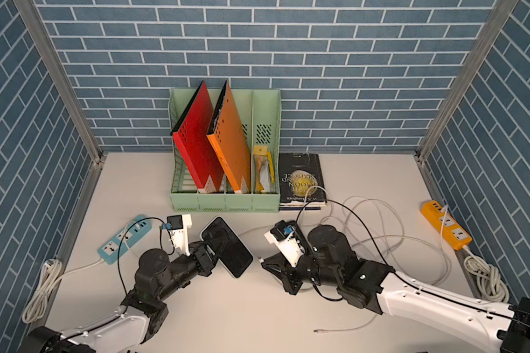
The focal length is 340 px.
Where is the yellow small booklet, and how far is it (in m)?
(264, 165), 1.148 m
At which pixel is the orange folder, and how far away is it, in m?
(225, 134), 0.892 m
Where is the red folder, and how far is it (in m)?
(190, 133), 0.885 m
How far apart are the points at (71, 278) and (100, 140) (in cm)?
51.6
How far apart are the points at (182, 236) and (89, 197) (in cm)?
53.8
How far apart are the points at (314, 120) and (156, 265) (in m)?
0.74
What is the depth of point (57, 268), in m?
0.95
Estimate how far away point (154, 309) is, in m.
0.66
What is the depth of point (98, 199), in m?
1.11
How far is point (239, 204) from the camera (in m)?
1.03
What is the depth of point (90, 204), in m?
1.10
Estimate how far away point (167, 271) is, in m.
0.66
